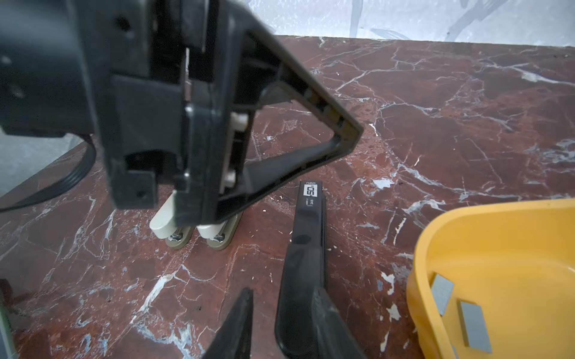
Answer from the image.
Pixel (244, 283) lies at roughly 19.8 centimeters from the camera.
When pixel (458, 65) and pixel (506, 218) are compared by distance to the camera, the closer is pixel (506, 218).
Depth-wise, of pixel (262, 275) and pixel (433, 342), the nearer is pixel (433, 342).
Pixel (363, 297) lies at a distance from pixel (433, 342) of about 6.9 centimeters.
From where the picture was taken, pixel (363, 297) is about 17.4 centimeters away.
